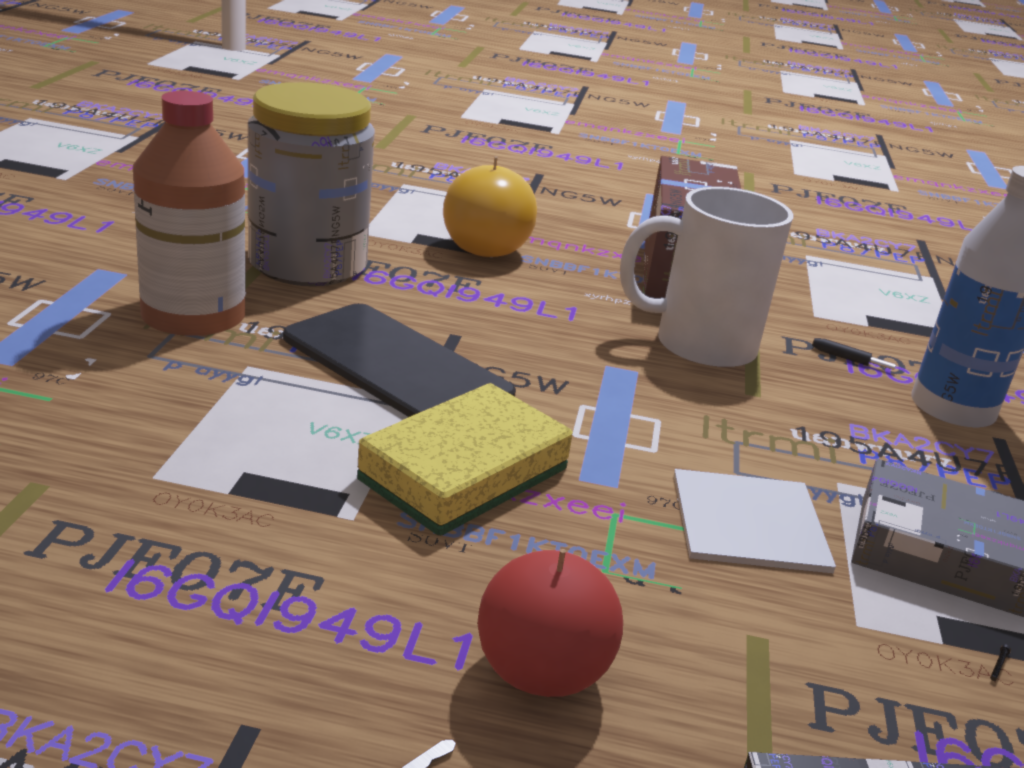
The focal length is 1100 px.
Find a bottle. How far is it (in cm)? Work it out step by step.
Pixel: (190, 223)
Endpoints: (188, 91), (188, 335)
Size in the image = 335 - 91 = 244 px
Actual size: about 15.2 cm
Depth = focal length * actual size / size in the image = 1100 * 15.2 / 244 = 68.5 cm
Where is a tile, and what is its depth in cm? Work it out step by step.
Pixel: (751, 521)
Endpoints: (681, 513), (821, 528)
Size in the image = sqrt((821 - 681)^2 + (528 - 513)^2) = 141 px
Actual size: about 7.7 cm
Depth = focal length * actual size / size in the image = 1100 * 7.7 / 141 = 60.1 cm
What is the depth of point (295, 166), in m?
0.74
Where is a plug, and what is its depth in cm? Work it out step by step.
Pixel: (848, 353)
Endpoints: (813, 341), (895, 367)
Size in the image = sqrt((895 - 813)^2 + (367 - 341)^2) = 86 px
Actual size: about 5.9 cm
Depth = focal length * actual size / size in the image = 1100 * 5.9 / 86 = 75.5 cm
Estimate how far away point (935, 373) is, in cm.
72.2
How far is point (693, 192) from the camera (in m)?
0.75
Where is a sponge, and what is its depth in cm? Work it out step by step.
Pixel: (463, 457)
Endpoints: (380, 495), (555, 420)
Size in the image = sqrt((555 - 380)^2 + (495 - 420)^2) = 190 px
Actual size: about 10.8 cm
Depth = focal length * actual size / size in the image = 1100 * 10.8 / 190 = 62.5 cm
